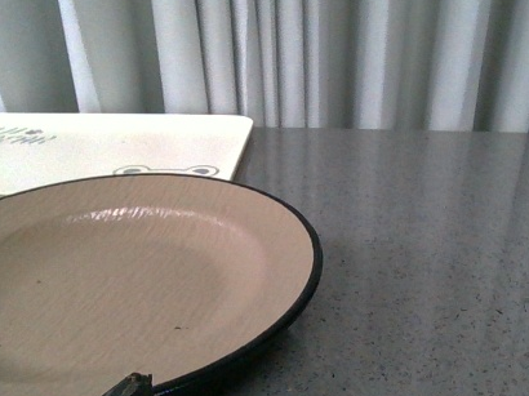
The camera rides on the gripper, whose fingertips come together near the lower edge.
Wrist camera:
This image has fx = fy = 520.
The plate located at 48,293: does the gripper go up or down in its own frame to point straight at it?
down
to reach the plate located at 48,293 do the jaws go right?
no
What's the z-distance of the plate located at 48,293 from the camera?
288 mm
